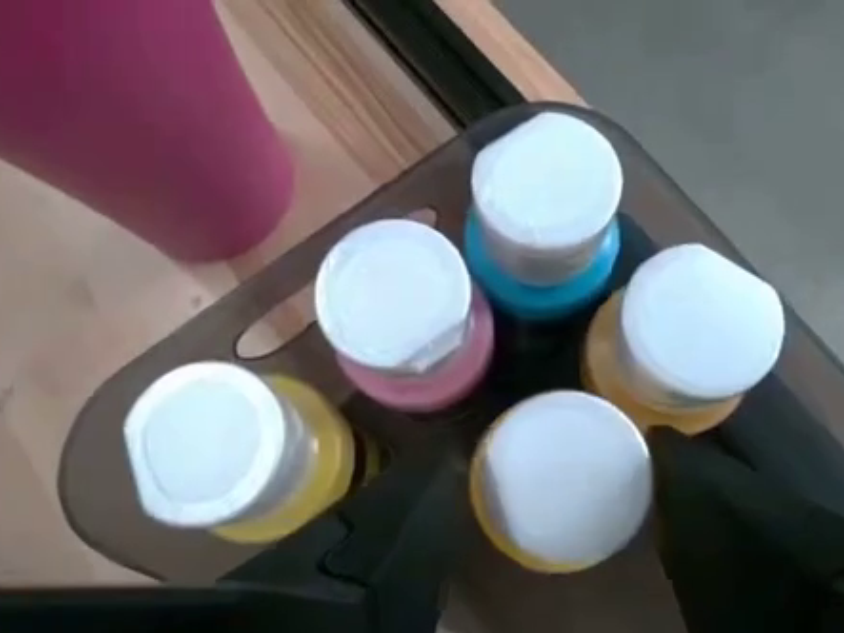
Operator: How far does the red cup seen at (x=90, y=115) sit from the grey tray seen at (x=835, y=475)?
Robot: about 21.3 cm
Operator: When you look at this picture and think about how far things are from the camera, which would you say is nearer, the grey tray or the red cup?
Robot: the red cup
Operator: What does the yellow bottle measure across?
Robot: about 2.9 cm
